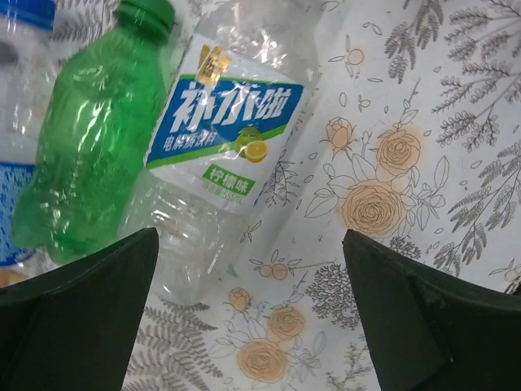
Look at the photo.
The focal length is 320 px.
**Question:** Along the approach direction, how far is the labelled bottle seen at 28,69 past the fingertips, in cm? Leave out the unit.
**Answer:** 12.6

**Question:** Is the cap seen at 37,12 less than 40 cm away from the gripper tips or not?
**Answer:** Yes.

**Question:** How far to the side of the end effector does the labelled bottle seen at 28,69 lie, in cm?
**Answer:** 15.6 to the left

